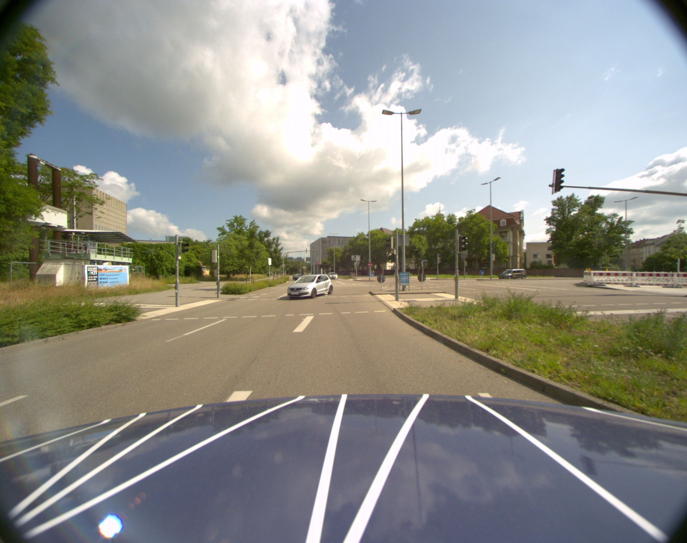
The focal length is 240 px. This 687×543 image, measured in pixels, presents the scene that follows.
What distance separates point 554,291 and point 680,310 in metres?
6.66

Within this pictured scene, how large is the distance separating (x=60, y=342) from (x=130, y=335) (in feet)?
4.39

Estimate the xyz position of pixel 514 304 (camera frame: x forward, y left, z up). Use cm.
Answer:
(695, -487, -87)

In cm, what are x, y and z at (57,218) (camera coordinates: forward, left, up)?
(2099, 2501, 481)

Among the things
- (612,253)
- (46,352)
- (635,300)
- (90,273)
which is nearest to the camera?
(46,352)

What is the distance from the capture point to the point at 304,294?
13.8 metres

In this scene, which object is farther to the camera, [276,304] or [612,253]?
[612,253]

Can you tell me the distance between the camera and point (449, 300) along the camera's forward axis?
12341mm

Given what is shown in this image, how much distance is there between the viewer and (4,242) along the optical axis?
12120mm

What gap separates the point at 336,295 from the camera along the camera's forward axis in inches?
665

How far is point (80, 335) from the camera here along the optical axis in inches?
265

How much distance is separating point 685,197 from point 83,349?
83.2 feet

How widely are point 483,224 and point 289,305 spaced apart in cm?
6747

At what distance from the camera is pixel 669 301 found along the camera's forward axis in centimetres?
1038

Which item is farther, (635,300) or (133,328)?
(635,300)

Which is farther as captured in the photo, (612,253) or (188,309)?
(612,253)

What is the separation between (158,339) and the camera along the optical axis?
6.58m

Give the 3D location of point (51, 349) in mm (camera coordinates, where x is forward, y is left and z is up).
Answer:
(5871, 7131, -1835)

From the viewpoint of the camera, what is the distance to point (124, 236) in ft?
179

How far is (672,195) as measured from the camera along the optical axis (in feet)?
40.5

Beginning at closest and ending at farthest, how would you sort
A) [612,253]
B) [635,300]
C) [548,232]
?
[635,300], [612,253], [548,232]

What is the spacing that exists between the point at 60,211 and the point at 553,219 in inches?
3723

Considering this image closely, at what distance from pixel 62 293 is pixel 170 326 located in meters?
11.0
